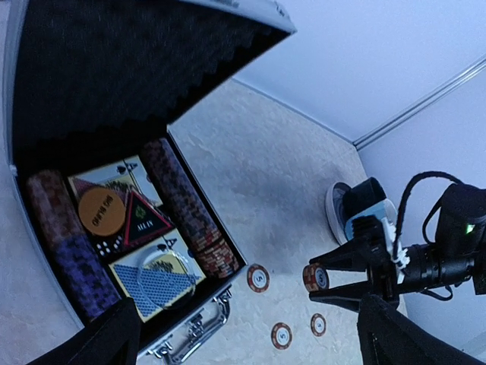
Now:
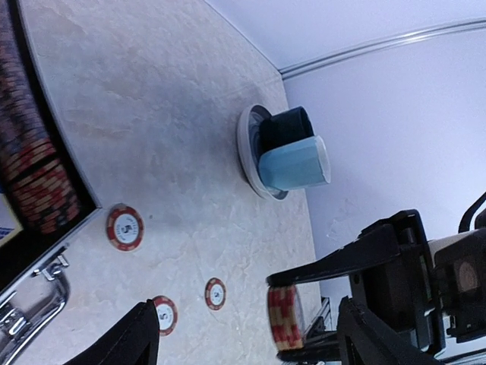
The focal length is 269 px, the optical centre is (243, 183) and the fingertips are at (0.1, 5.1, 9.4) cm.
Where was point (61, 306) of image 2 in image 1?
[224, 321]
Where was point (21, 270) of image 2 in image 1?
[207, 297]
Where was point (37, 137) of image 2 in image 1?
[213, 227]
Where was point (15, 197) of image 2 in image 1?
[202, 260]
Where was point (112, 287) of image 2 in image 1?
[251, 314]
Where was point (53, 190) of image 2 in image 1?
[225, 255]
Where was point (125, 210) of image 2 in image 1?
[258, 267]
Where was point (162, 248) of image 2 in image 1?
[281, 291]
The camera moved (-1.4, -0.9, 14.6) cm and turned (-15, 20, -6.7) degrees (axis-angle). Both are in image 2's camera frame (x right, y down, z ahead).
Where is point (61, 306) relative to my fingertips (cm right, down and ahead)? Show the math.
Same point in image 1: (224, 321)
Lens distortion: too large to triangulate
Estimated depth ≈ 14.3 cm
Right of the camera ≈ -12.7 cm
Down from the camera ≈ 8.6 cm
Offset = (right, down, depth) - fingertips = (-12.7, 8.6, 14.3) - (0.1, 5.1, 9.4) = (-12.8, 3.5, 4.9) cm
Is that point where the fingertips would close? no
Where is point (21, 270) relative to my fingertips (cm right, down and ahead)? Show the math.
Same point in image 1: (207, 297)
Lens distortion: too large to triangulate
Estimated depth ≈ 11.2 cm
Right of the camera ≈ -12.9 cm
Down from the camera ≈ 5.0 cm
Offset = (right, down, depth) - fingertips = (-12.9, 5.0, 11.2) - (0.1, 5.1, 9.4) = (-13.0, -0.1, 1.8) cm
Is that point where the fingertips would close? no
